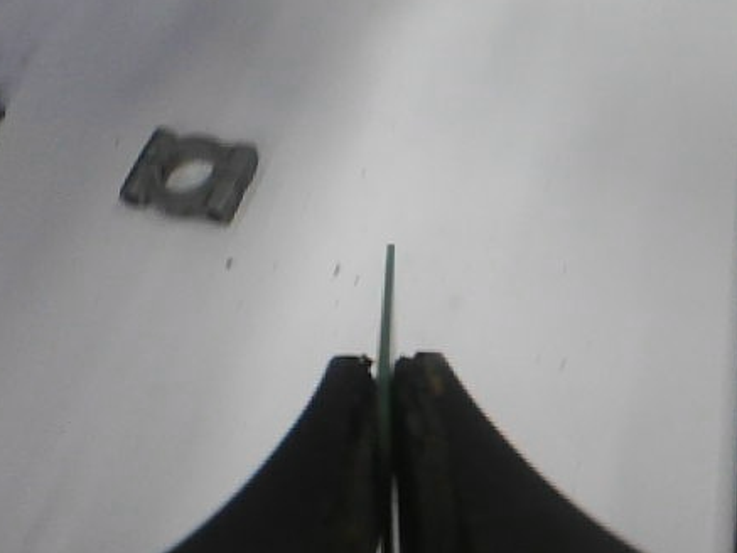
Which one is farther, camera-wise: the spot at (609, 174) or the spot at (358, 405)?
The spot at (609, 174).

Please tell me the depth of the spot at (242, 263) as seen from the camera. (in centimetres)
35.9 cm.

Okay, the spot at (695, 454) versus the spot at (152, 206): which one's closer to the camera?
The spot at (695, 454).

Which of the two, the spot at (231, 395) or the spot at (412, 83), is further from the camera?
The spot at (412, 83).

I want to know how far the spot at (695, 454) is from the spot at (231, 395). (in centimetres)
17.2 cm.

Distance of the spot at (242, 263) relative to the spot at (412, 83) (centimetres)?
12.8 cm.

